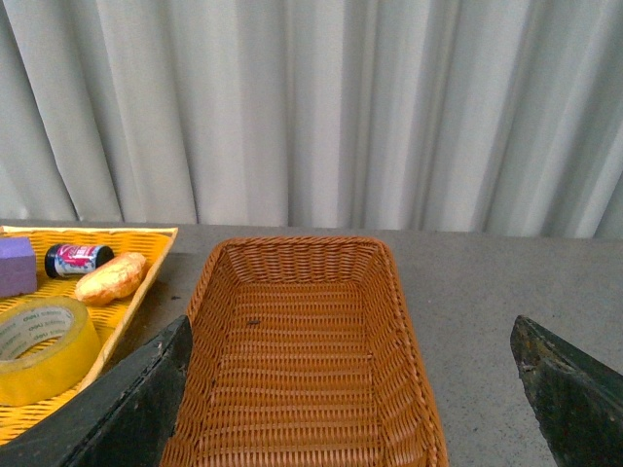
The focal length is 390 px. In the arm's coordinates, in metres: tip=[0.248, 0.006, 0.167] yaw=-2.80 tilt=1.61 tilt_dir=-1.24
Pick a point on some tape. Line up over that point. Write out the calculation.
Tape: at (37, 377)
Spot straight below the gripper: below the picture
Error right in the picture ~ -0.276 m
Error up in the picture ~ 0.186 m
Picture right, in the arm's axes = (cos(yaw), sin(yaw)) = (cos(-2.80), sin(-2.80)) = (-0.942, -0.335)
Picture up, in the arm's axes = (-sin(yaw), cos(yaw)) = (0.335, -0.942)
Move = error right * picture right + error up * picture up = -0.276 * (-0.942, -0.335) + 0.186 * (0.335, -0.942) = (0.322, -0.083) m
New position = tip + move = (0.248, 0.006) + (0.322, -0.083) = (0.570, -0.077) m
Length of the move = sqrt(0.322**2 + (-0.083)**2) = 0.333 m
Already lined up (within 0.02 m)? 0.333 >= 0.02, so no
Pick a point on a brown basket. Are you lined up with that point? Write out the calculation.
Brown basket: at (308, 377)
Spot straight below the gripper: below the picture
Error right in the picture ~ -0.016 m
Error up in the picture ~ 0.215 m
Picture right, in the arm's axes = (cos(yaw), sin(yaw)) = (cos(-2.80), sin(-2.80)) = (-0.942, -0.335)
Picture up, in the arm's axes = (-sin(yaw), cos(yaw)) = (0.335, -0.942)
Move = error right * picture right + error up * picture up = -0.016 * (-0.942, -0.335) + 0.215 * (0.335, -0.942) = (0.087, -0.197) m
New position = tip + move = (0.248, 0.006) + (0.087, -0.197) = (0.335, -0.191) m
Length of the move = sqrt(0.087**2 + (-0.197)**2) = 0.215 m
Lined up (within 0.02 m)? 0.215 >= 0.02, so no
